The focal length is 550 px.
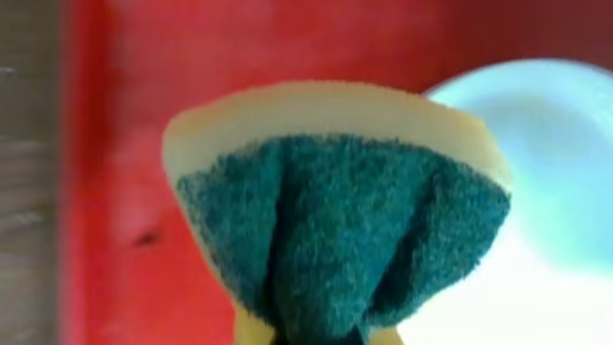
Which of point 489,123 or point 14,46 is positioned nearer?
point 14,46

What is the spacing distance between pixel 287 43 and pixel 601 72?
0.464 feet

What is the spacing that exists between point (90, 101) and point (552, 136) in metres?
0.188

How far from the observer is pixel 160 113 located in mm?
203

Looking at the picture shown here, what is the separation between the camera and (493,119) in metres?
0.228

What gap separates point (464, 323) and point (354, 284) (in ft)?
0.567

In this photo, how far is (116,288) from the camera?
0.671 ft

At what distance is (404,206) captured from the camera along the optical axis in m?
0.083

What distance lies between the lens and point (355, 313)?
0.274 ft

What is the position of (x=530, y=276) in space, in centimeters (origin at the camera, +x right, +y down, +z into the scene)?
(9.9, 4.6, 24.2)

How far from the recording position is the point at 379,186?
0.082 metres

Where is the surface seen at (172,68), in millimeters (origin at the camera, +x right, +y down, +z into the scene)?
(-49, -38, 202)

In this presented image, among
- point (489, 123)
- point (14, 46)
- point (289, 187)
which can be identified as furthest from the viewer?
point (489, 123)

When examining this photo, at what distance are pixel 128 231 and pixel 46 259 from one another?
3.0cm

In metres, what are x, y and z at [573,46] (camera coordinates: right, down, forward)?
(0.117, -0.055, 0.237)

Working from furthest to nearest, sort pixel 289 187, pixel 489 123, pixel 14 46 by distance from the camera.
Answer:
pixel 489 123, pixel 14 46, pixel 289 187

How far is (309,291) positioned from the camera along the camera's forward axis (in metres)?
0.082

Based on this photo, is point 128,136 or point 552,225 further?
point 552,225

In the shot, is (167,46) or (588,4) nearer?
(167,46)

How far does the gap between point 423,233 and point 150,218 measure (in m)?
0.142

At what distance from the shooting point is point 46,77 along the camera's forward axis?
19.6 centimetres

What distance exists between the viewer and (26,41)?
0.635 feet

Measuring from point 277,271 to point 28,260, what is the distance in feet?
0.496
